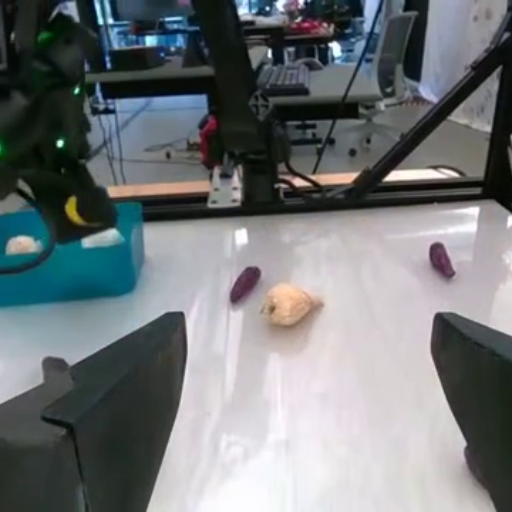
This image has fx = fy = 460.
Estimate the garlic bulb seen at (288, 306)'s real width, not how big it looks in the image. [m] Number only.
0.043
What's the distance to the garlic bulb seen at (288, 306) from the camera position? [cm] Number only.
44.3
